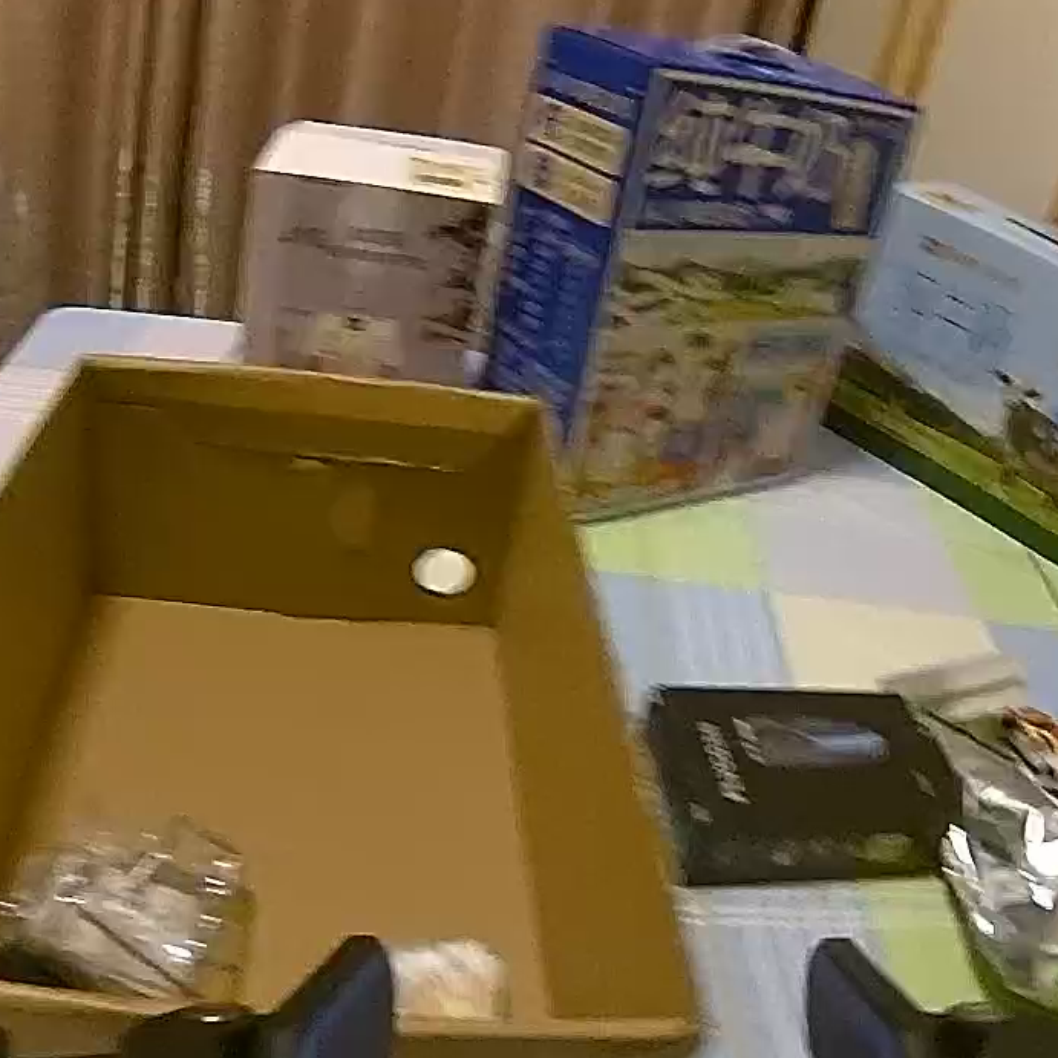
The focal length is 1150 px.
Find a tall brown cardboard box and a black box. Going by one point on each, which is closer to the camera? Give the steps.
Tall brown cardboard box: pixel (189, 616), depth ≈ 53.2 cm
Black box: pixel (775, 781), depth ≈ 46.9 cm
Depths: 46.9 < 53.2
Answer: black box
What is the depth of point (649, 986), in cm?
29.2
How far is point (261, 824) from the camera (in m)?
0.440
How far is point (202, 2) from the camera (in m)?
1.299
